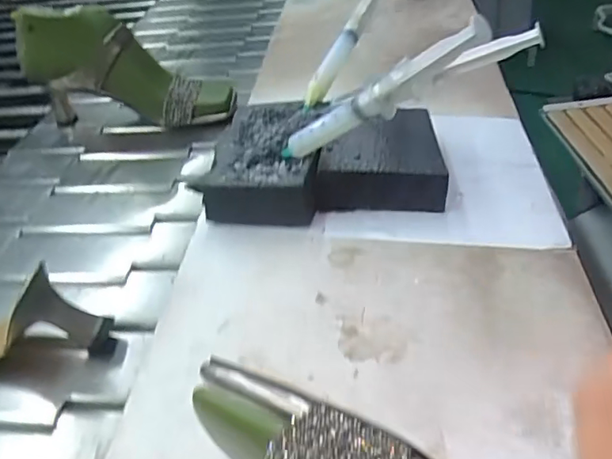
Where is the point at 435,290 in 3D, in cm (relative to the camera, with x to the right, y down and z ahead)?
(7.5, 3.6, 32.5)

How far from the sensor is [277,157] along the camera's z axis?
40.1cm

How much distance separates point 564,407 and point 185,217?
34.4 cm

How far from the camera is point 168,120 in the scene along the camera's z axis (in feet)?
2.066

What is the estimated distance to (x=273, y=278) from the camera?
350 mm

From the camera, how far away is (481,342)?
295 millimetres

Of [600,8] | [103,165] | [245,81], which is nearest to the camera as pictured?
[103,165]

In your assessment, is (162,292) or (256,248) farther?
(162,292)

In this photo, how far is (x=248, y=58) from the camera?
2.635 ft

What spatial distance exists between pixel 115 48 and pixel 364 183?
0.382 metres

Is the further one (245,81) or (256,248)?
(245,81)

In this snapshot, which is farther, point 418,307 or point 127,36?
point 127,36

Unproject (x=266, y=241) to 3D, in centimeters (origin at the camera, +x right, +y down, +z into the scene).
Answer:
(-2.7, 0.8, 38.0)

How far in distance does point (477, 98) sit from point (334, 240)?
237mm

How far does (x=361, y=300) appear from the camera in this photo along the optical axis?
0.324 metres

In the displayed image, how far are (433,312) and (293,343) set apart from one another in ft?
0.263

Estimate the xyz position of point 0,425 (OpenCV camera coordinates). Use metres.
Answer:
(-0.191, 0.122, 0.348)

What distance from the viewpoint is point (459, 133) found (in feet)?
1.503

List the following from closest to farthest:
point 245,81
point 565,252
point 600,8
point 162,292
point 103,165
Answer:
point 565,252
point 162,292
point 103,165
point 245,81
point 600,8

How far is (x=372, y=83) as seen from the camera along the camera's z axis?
332 millimetres

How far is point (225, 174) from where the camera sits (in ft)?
1.248

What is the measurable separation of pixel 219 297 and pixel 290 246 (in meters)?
0.061
